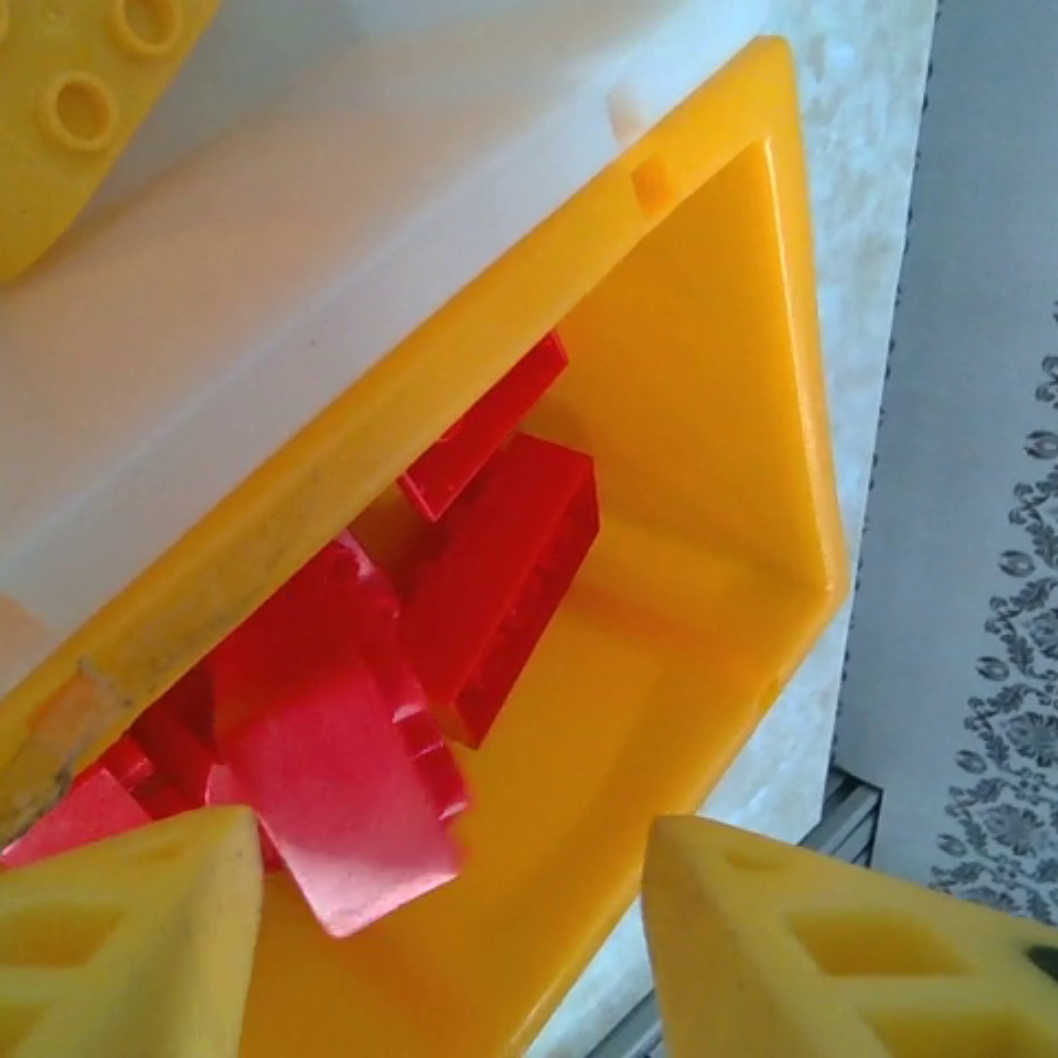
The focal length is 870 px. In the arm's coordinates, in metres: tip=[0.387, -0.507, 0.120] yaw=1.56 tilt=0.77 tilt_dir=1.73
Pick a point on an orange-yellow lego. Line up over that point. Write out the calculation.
Orange-yellow lego: at (23, 111)
Where the gripper would land: (387, 804)
Gap right in the image ≈ -0.010 m
Gap up in the image ≈ 0.078 m
Image right, in the arm's axes = (cos(yaw), sin(yaw)) = (cos(1.56), sin(1.56)) = (0.011, 1.000)
Image up, in the arm's axes = (-sin(yaw), cos(yaw)) = (-1.000, 0.011)
Move = gap right * image right + gap up * image up = -0.010 * (0.011, 1.000) + 0.078 * (-1.000, 0.011) = (-0.078, -0.009) m
Goal = tip + move = (0.387, -0.507) + (-0.078, -0.009) = (0.309, -0.516) m
Length of the move = sqrt((-0.078)^2 + (-0.009)^2) = 0.079 m
Lined up already (within 0.02 m)? 0.079 >= 0.02, so no
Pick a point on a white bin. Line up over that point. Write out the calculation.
White bin: at (201, 375)
Where the gripper would land: (387, 804)
Gap right in the image ≈ -0.016 m
Gap up in the image ≈ 0.051 m
Image right, in the arm's axes = (cos(yaw), sin(yaw)) = (cos(1.56), sin(1.56)) = (0.011, 1.000)
Image up, in the arm's axes = (-sin(yaw), cos(yaw)) = (-1.000, 0.011)
Move = gap right * image right + gap up * image up = -0.016 * (0.011, 1.000) + 0.051 * (-1.000, 0.011) = (-0.051, -0.015) m
Goal = tip + move = (0.387, -0.507) + (-0.051, -0.015) = (0.336, -0.522) m
Length of the move = sqrt((-0.051)^2 + (-0.015)^2) = 0.053 m
Lined up already (within 0.02 m)? 0.053 >= 0.02, so no
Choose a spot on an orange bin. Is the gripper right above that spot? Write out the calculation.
Orange bin: at (728, 419)
Where the gripper would land: (387, 804)
Gap right in the image ≈ 0.097 m
Gap up in the image ≈ 0.029 m
Image right, in the arm's axes = (cos(yaw), sin(yaw)) = (cos(1.56), sin(1.56)) = (0.011, 1.000)
Image up, in the arm's axes = (-sin(yaw), cos(yaw)) = (-1.000, 0.011)
Move = gap right * image right + gap up * image up = 0.097 * (0.011, 1.000) + 0.029 * (-1.000, 0.011) = (-0.028, 0.097) m
Goal = tip + move = (0.387, -0.507) + (-0.028, 0.097) = (0.359, -0.410) m
Length of the move = sqrt((-0.028)^2 + 0.097^2) = 0.101 m
Lined up (within 0.02 m)? 0.101 >= 0.02, so no
